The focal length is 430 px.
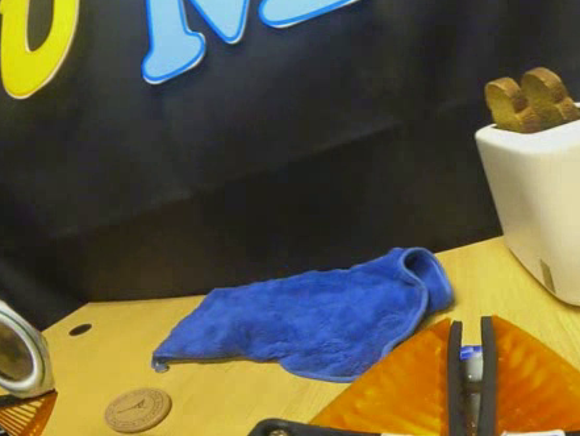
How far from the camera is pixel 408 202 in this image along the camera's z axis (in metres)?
0.530

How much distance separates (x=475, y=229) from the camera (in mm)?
520

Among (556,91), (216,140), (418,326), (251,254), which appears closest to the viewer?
(556,91)

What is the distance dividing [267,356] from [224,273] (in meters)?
0.260

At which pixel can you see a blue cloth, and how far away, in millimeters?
[312,315], 431 millimeters

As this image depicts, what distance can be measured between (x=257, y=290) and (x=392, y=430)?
47.1 cm

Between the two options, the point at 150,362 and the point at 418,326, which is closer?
the point at 418,326

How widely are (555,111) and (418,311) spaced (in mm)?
242

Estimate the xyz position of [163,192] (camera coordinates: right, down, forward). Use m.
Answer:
(-0.197, -0.034, 0.630)

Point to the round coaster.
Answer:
(138, 410)

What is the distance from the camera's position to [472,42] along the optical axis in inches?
17.30

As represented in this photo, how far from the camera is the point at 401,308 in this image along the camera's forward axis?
0.383m

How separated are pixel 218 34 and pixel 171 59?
0.084 meters

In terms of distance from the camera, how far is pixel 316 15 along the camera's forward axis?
478mm

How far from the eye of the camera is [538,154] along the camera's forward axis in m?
0.243

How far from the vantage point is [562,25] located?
39.8 cm

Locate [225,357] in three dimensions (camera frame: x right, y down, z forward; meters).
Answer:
(-0.085, 0.176, 0.452)

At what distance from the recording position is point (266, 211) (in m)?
0.590

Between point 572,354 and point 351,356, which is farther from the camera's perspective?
point 351,356
